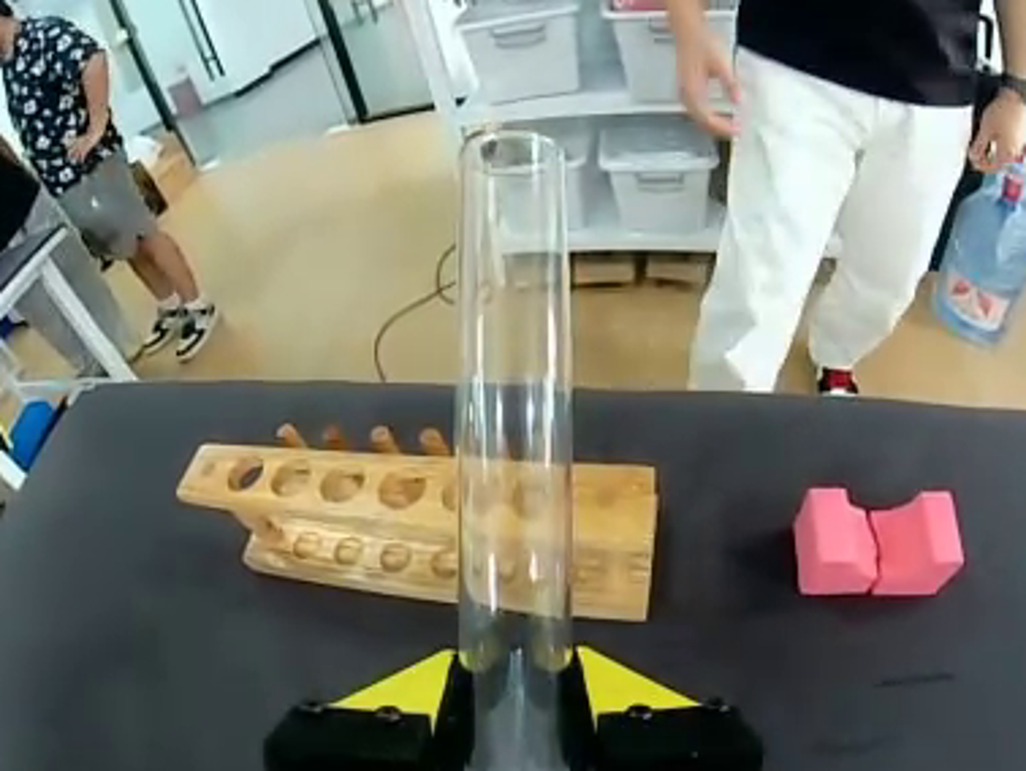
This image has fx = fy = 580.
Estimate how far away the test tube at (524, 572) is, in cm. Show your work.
Physical span ~ 2.0 cm
Opposite edges: (460, 572), (568, 572)
Span in the image = 568 - 460 = 108 px
Distance from the camera = focal length * physical span / span in the image = 580 * 2.0 / 108 = 10.7 cm
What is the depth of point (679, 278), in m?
1.545
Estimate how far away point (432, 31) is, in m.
1.081
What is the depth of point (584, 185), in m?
1.453
